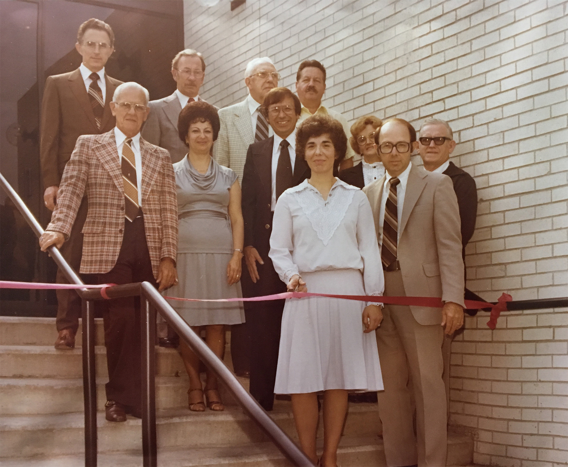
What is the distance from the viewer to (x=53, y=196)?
3.01 meters

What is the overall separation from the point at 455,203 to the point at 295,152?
29.0 inches

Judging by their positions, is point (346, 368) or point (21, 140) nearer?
point (346, 368)

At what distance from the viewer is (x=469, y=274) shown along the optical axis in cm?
316

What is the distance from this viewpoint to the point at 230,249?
3123 mm

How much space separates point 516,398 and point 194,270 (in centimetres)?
155

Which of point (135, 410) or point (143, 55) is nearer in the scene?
point (135, 410)

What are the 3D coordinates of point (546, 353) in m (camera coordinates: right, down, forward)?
(1.13, 0.52, 2.88)

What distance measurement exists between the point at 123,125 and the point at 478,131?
164 centimetres

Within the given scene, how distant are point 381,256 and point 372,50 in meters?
1.26

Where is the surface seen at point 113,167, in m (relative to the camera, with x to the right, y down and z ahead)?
(-0.75, -0.29, 2.95)

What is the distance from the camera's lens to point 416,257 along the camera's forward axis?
2764 millimetres

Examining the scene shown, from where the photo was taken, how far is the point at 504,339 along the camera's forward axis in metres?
3.04

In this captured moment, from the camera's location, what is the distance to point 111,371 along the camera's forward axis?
2.73 metres

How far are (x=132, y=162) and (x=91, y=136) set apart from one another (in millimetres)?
218

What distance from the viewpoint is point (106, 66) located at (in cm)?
328

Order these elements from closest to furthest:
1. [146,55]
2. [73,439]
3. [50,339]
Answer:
1. [73,439]
2. [50,339]
3. [146,55]

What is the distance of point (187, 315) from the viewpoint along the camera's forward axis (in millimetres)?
3016

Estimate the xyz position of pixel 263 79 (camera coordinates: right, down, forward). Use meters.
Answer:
(-0.11, -0.82, 3.55)

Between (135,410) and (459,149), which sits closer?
(135,410)

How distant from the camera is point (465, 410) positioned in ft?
10.4

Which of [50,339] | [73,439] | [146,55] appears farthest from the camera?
[146,55]

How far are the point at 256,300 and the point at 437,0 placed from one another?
1.72 m
